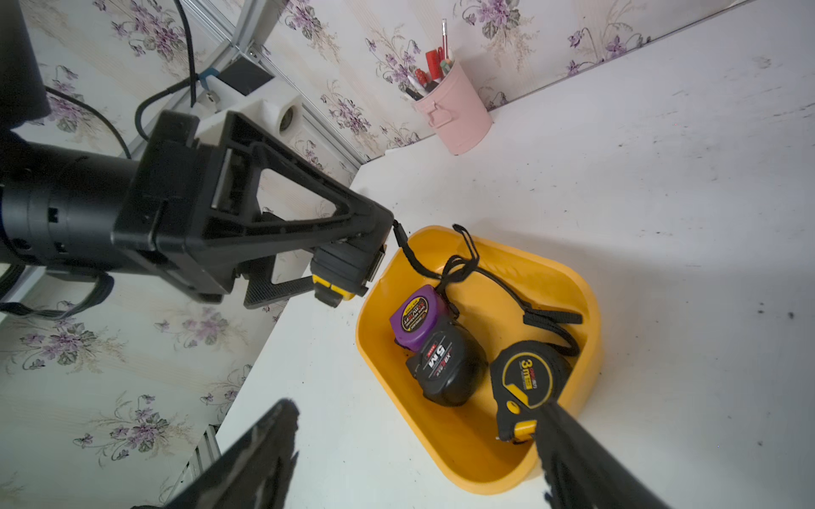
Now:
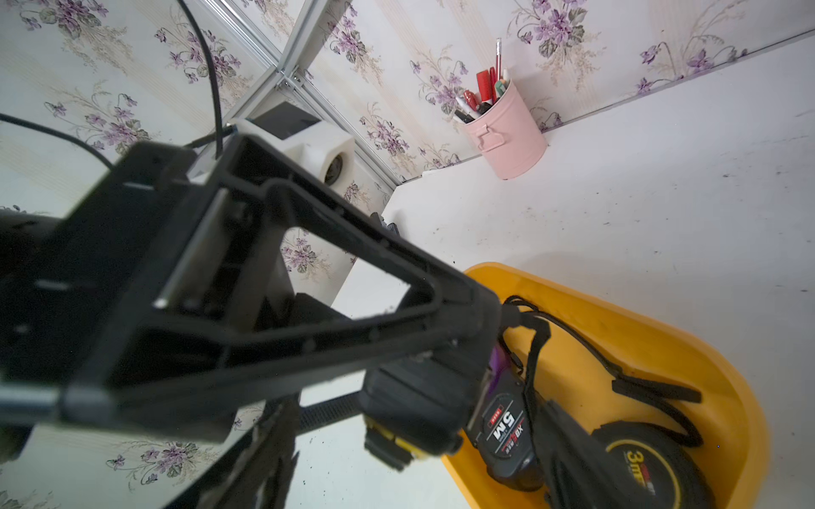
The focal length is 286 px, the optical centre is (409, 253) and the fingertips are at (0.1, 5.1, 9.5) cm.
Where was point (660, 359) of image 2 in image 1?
[556, 293]
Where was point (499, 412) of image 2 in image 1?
[434, 346]
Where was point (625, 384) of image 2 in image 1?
[531, 316]
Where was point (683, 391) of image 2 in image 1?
[569, 315]
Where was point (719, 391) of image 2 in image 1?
[586, 309]
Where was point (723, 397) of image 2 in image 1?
[589, 313]
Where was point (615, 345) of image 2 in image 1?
[527, 287]
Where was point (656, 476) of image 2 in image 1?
[539, 375]
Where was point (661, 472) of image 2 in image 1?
[543, 372]
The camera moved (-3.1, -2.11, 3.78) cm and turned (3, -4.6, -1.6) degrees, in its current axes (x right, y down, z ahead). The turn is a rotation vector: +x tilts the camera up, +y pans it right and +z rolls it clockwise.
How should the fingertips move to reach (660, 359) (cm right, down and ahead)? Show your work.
In image 1: (556, 293)
Lens distortion: small
Without the rotation = (556, 293) rotated by (-3, 4.6, 1.6) degrees = (586, 315)
Disparity in x = 586 - 660 = -74 px
Pixels from centre = 586 - 409 = 177 px
Depth = (focal length * move right - pixels from centre * move ahead) / disparity = (286 * (-3.1) - 177 * 3.78) / (-74) = (-886.6 - 669.06) / (-74) = -1555.66 / (-74) = 21.0 cm
Right of the camera: about 18.4 cm
Down from the camera: about 7.3 cm
Offset = (right, down, depth) - fingertips = (18.4, 7.3, 21.0) - (0.1, 5.1, 9.5) = (18.3, 2.2, 11.5) cm
Between the fingers? no
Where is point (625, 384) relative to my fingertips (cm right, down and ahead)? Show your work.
In image 1: (531, 316)
Lens distortion: small
Without the rotation = (531, 316) rotated by (-3, 4.6, 1.6) degrees = (559, 339)
Disparity in x = 559 - 625 = -66 px
Pixels from centre = 559 - 409 = 150 px
Depth = (focal length * move right - pixels from centre * move ahead) / disparity = (286 * (-3.1) - 150 * 3.78) / (-66) = (-886.6 - 567) / (-66) = -1453.6 / (-66) = 22.0 cm
Right of the camera: about 16.6 cm
Down from the camera: about 9.5 cm
Offset = (right, down, depth) - fingertips = (16.6, 9.5, 22.0) - (0.1, 5.1, 9.5) = (16.5, 4.4, 12.5) cm
Between the fingers? no
